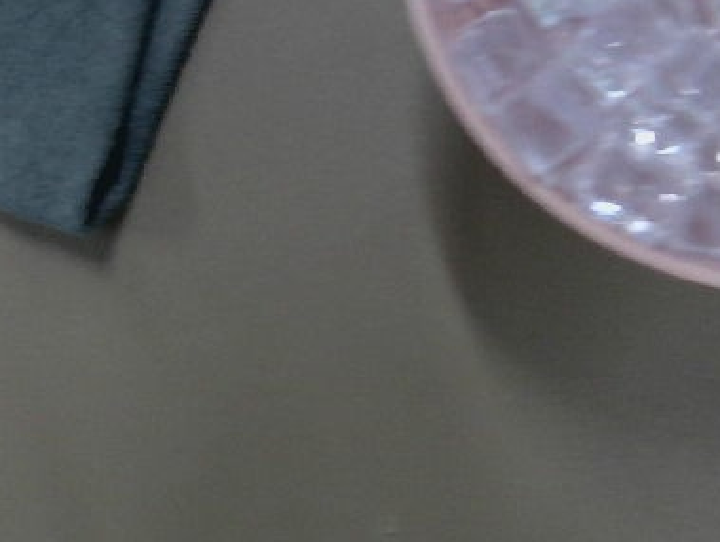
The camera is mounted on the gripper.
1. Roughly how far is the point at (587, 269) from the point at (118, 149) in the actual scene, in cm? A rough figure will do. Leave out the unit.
18
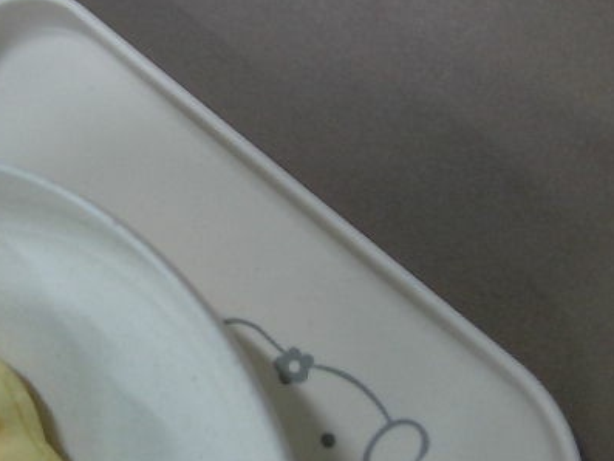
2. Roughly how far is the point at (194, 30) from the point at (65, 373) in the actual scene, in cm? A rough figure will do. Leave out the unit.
10
